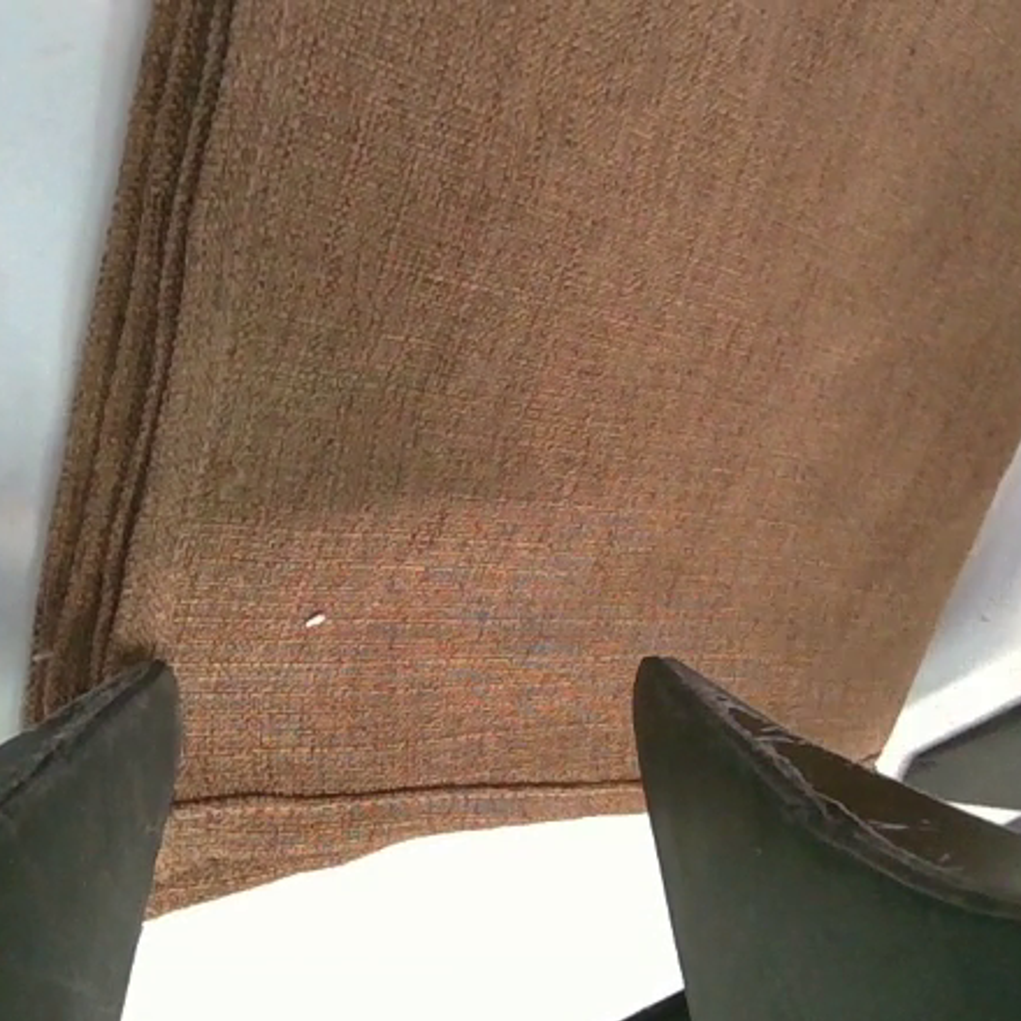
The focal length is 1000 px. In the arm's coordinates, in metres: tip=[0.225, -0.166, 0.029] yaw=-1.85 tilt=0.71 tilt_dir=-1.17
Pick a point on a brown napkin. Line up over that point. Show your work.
Brown napkin: pixel (597, 279)
Going straight down, the gripper lands at: (318, 619)
Error right in the picture ≈ 0.057 m
Error up in the picture ≈ 0.050 m
Picture right, in the arm's axes = (cos(yaw), sin(yaw)) = (cos(-1.85), sin(-1.85)) = (-0.276, -0.961)
Picture up, in the arm's axes = (-sin(yaw), cos(yaw)) = (0.961, -0.276)
Move = error right · picture right + error up · picture up = 0.057 · (-0.276, -0.961) + 0.050 · (0.961, -0.276) = (0.032, -0.069) m
Target = tip + move = (0.225, -0.166) + (0.032, -0.069) = (0.257, -0.235) m
Length of the move = √(0.032² + (-0.069)²) = 0.076 m
Lined up before moving (within 0.02 m)? 0.076 ≥ 0.02, so no
